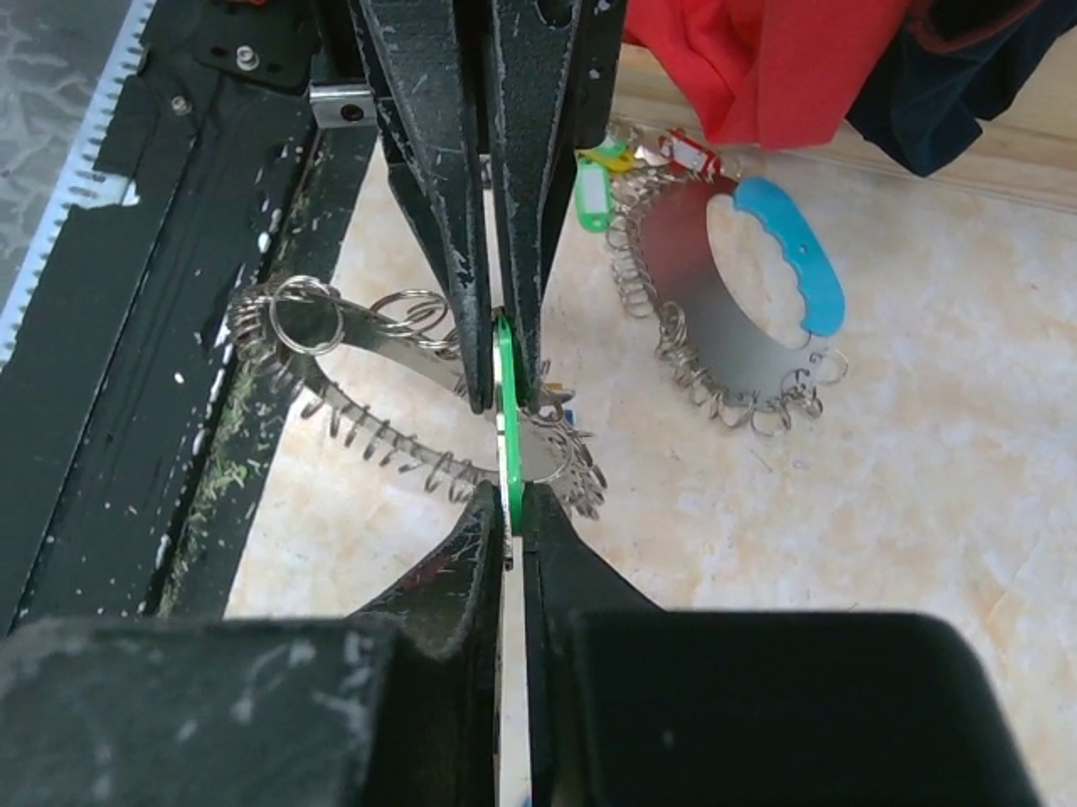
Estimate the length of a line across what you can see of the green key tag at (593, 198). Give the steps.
True span ≈ 4.5 cm
Edges: (593, 162), (593, 231)
Span in pixels = 231 - 162 = 69 px
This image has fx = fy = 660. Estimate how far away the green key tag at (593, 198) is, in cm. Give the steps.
Depth = focal length · true span / span in pixels = 660 · 4.5 / 69 = 43.0 cm
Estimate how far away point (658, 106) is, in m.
0.42
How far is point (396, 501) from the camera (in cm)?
38.4
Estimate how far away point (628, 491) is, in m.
0.40
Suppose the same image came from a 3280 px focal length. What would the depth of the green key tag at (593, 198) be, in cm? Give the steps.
Depth = focal length · true span / span in pixels = 3280 · 4.5 / 69 = 213.9 cm
